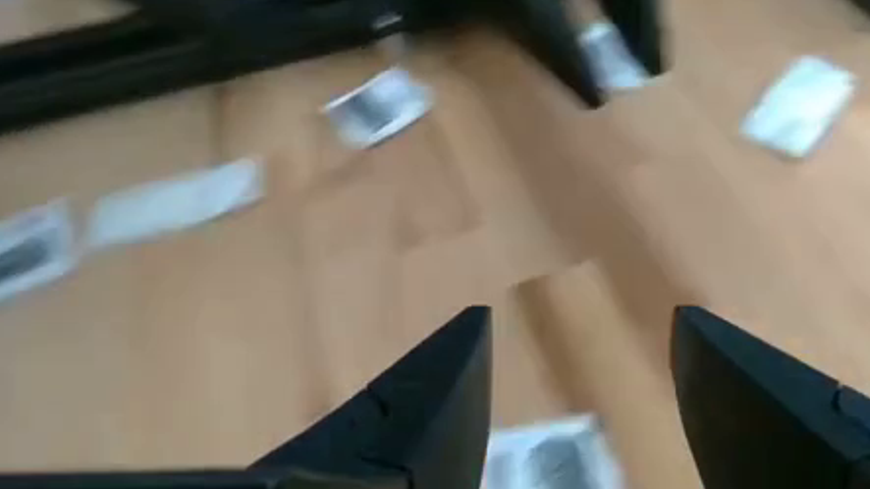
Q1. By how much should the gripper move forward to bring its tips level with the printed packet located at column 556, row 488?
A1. 99 millimetres.

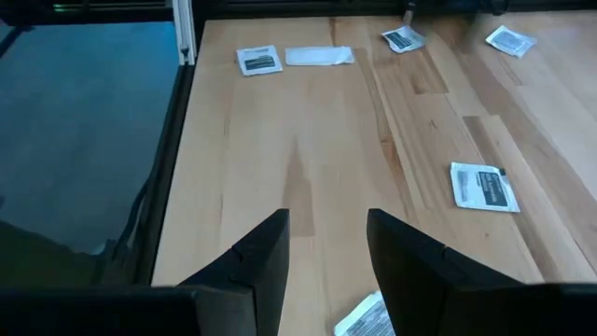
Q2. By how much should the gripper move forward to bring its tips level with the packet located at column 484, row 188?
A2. 167 millimetres.

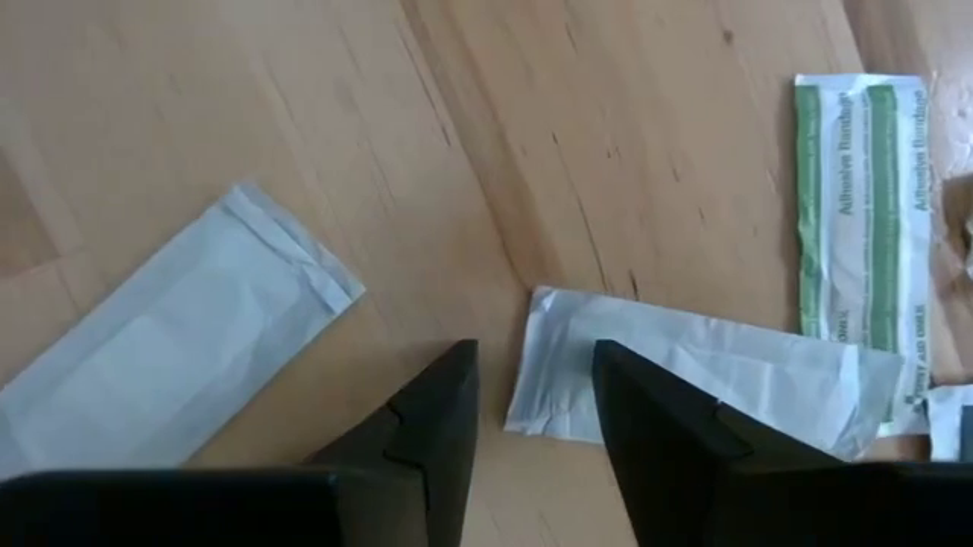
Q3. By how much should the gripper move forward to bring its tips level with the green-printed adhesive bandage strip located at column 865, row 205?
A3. 13 millimetres.

